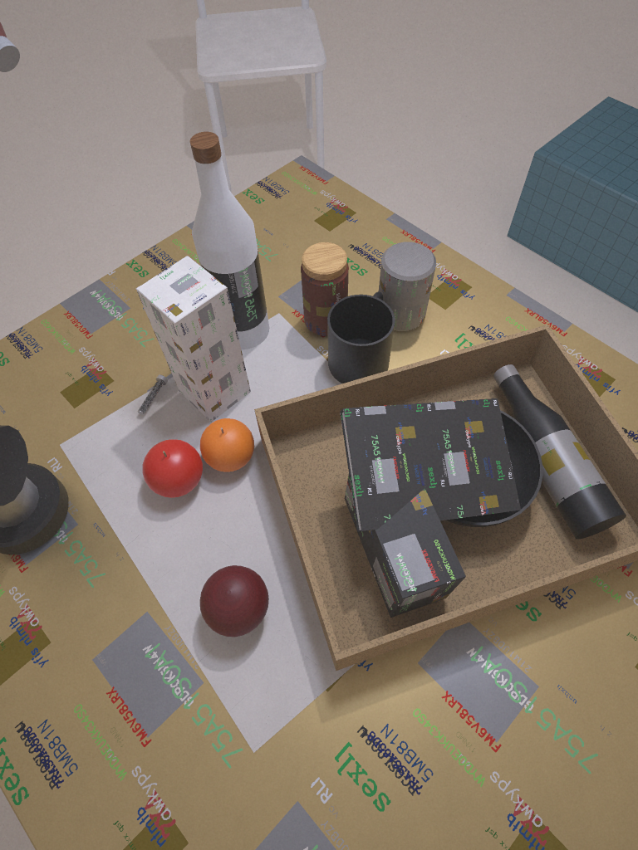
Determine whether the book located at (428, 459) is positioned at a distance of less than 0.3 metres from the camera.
no
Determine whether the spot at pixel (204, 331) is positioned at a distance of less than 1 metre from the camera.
yes
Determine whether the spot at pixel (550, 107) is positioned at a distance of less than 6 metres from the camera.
yes
